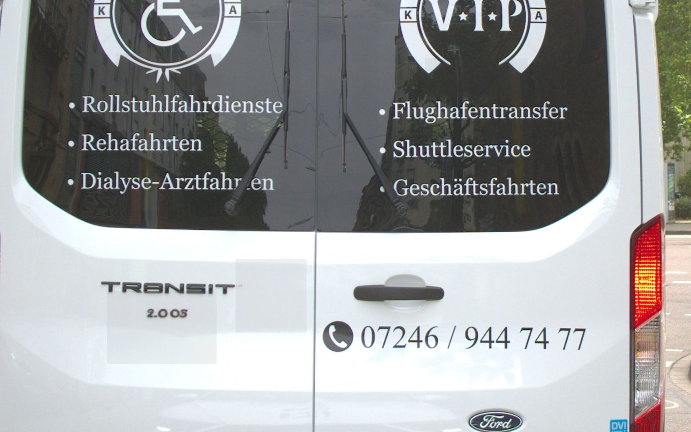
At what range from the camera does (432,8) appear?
12.5 ft

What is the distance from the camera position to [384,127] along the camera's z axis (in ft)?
12.3

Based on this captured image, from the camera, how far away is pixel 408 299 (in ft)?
12.3

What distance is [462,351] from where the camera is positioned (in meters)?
3.73

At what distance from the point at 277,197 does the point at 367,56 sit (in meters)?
0.44

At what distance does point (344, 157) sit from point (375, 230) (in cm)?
21

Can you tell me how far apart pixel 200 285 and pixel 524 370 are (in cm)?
87

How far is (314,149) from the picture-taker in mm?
3743

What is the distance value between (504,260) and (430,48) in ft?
2.06

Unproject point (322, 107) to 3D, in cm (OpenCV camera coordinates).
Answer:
(-6, -28, 382)

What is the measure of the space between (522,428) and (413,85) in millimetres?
941

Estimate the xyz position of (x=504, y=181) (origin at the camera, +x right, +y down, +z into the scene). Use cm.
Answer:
(42, -9, 383)

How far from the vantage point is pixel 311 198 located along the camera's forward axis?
379 cm

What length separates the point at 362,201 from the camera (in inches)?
149

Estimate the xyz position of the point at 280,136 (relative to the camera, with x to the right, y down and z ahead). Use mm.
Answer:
(-167, -201, 3703)

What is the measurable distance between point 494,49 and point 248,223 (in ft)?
2.62

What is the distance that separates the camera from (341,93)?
3.78m

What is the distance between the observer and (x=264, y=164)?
3785 millimetres
